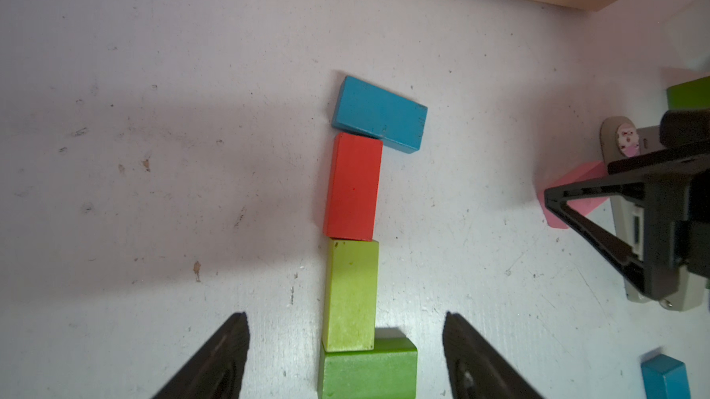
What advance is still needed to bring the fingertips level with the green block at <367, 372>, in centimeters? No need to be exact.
3 centimeters ahead.
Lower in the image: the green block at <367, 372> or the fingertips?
In the image, the green block at <367, 372> appears lower than the fingertips.
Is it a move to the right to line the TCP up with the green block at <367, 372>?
yep
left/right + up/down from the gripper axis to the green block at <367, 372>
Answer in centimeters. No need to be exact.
It's 1 centimeter right and 8 centimeters down.
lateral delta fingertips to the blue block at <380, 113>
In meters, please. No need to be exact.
Maybe 0.02 meters right.
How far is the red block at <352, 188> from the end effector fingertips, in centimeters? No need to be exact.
Around 8 centimeters, I'd say.
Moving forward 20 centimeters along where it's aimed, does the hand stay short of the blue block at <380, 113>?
nope
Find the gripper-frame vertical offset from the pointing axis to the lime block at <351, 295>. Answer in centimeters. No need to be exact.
Move the gripper 4 centimeters down.
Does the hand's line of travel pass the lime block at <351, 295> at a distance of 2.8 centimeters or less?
nope
